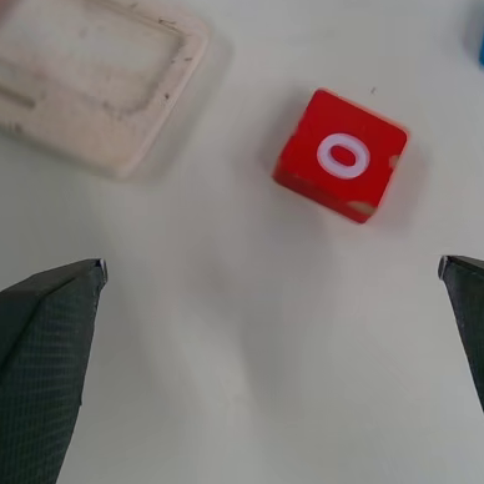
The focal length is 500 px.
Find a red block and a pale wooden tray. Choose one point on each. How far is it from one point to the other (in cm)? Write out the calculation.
Red block: at (339, 157), depth ≈ 14.4 cm
Pale wooden tray: at (71, 58), depth ≈ 15.2 cm
Difference across the image ≈ 8.8 cm
Depth difference = 15.2 - 14.4 = 0.8 cm
Distance = √(difference across the image² + depth difference²) = √(8.8² + 0.8²) = 8.8 cm
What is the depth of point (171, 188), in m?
0.15
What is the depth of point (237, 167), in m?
0.15
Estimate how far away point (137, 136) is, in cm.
14.6
